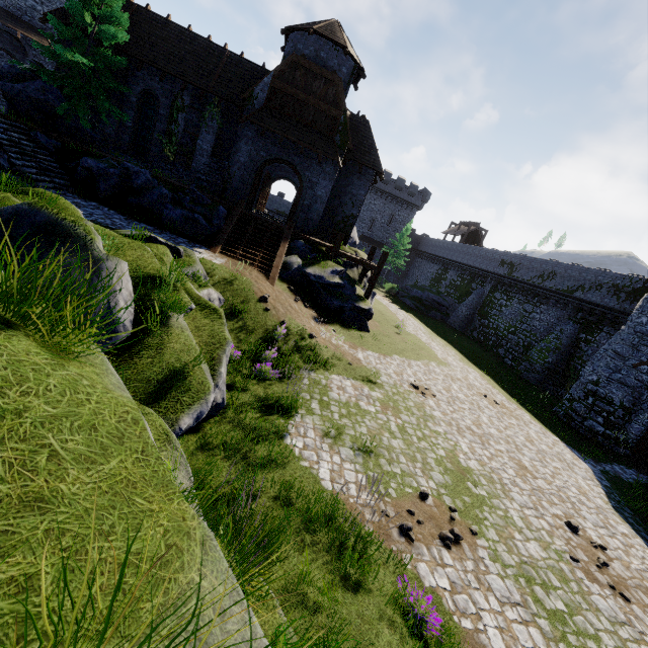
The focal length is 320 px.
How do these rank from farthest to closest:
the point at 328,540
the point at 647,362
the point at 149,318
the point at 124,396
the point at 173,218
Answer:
the point at 647,362 → the point at 173,218 → the point at 149,318 → the point at 328,540 → the point at 124,396

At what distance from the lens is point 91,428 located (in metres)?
2.03

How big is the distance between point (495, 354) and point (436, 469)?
2840 cm

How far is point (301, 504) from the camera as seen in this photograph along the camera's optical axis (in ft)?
19.8

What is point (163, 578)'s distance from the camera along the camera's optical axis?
5.41 feet

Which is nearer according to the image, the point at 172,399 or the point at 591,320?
the point at 172,399

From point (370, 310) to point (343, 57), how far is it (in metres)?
17.1

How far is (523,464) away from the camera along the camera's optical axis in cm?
1180

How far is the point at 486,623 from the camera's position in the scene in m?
5.55

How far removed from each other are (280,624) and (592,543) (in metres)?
9.56

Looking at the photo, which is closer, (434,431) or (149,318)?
(149,318)

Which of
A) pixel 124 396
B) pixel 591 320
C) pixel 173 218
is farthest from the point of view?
pixel 591 320

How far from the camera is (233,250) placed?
52.4 ft

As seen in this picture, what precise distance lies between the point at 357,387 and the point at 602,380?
1673 cm

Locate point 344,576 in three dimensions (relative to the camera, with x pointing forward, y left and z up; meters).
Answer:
(5.08, -0.33, -3.96)

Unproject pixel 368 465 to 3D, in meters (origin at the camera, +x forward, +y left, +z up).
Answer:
(8.27, -1.12, -3.61)

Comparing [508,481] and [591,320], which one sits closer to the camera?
[508,481]

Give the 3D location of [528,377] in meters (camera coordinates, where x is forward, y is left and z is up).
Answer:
(26.95, -16.97, -4.42)

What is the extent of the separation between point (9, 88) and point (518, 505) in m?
28.9

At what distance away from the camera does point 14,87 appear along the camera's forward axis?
16828 mm

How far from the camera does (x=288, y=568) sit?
4.91 meters

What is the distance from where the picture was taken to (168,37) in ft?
67.5

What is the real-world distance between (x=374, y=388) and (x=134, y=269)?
30.2ft
